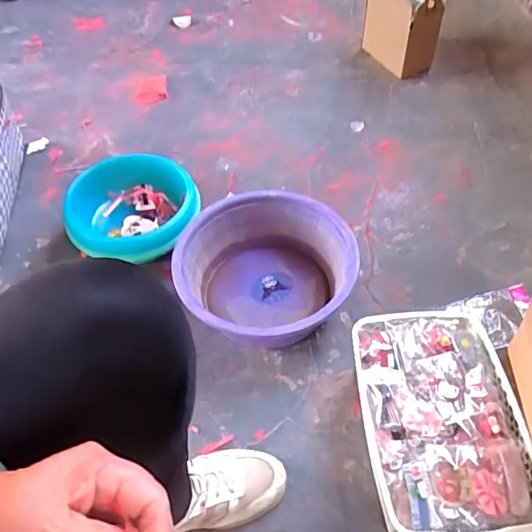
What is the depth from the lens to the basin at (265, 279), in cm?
84.8
